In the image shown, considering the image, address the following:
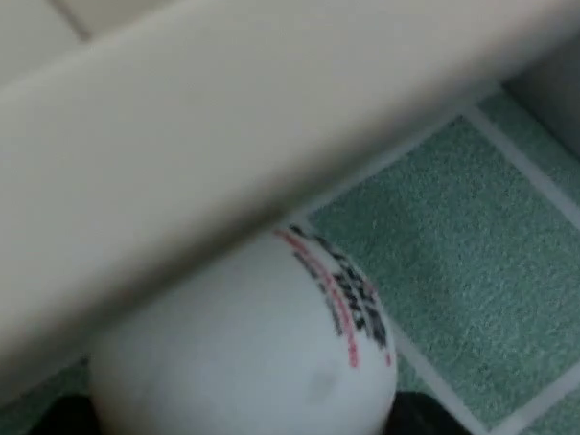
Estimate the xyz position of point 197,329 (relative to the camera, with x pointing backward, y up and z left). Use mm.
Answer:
(-93, -12, 10)

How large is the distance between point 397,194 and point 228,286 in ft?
0.20

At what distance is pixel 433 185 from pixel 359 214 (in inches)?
0.60

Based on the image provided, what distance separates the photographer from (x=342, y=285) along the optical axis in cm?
10.1

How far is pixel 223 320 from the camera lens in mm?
94

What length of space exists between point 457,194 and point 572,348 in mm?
31

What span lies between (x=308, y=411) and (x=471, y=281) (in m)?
0.06

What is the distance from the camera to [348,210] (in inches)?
5.71

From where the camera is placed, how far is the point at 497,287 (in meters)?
0.14

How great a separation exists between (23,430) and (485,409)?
0.224ft

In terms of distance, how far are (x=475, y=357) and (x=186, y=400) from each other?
62mm

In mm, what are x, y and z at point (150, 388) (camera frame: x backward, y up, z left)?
(-91, -18, 15)

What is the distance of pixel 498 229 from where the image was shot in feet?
0.49

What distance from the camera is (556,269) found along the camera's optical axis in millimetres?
148

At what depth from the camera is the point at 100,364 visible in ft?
0.32

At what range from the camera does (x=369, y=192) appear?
148mm

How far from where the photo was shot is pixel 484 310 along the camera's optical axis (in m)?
0.14

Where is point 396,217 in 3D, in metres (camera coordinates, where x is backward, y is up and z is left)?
(-0.147, 0.000, -0.018)
